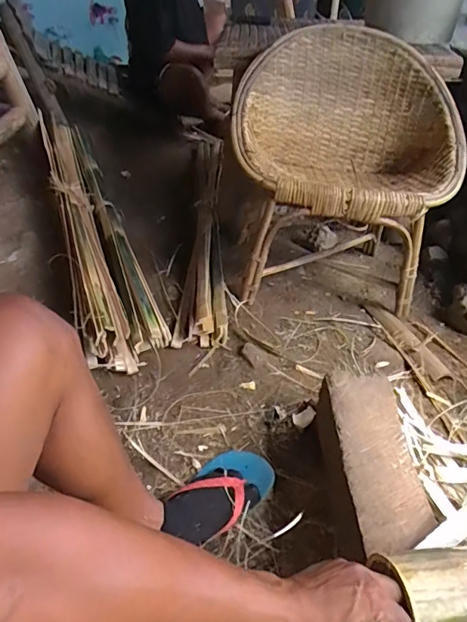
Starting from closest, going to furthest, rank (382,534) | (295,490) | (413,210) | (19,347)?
(19,347)
(382,534)
(295,490)
(413,210)

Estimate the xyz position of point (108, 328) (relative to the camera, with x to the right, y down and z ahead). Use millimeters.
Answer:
(-252, 36, 941)

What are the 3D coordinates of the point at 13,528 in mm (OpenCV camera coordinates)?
(-123, 121, 263)

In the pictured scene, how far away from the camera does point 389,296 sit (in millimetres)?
1356

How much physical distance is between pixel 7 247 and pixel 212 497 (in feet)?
3.141

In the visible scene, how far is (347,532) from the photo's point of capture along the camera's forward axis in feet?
2.393

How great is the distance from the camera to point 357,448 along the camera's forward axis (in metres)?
0.696

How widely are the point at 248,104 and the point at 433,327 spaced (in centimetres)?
75.1

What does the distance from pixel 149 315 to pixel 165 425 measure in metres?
0.262

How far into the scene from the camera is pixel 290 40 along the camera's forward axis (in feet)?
4.222

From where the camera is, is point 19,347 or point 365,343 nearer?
point 19,347

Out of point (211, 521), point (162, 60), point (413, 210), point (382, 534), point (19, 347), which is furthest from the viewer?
point (162, 60)

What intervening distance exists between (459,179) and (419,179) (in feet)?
0.310

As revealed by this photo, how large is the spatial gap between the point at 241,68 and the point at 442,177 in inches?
24.34

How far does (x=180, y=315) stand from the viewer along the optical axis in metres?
1.124

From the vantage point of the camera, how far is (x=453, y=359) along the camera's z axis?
1.155 metres

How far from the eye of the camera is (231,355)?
1013 millimetres

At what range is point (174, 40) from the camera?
7.782 ft

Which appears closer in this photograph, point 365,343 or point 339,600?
point 339,600

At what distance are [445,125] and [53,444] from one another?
1.187 m

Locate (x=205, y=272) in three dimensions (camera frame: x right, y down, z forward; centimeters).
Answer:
(-7.1, -9.8, 118.9)

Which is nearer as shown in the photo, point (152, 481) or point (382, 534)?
point (382, 534)

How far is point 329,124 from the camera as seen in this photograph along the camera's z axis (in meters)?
1.308
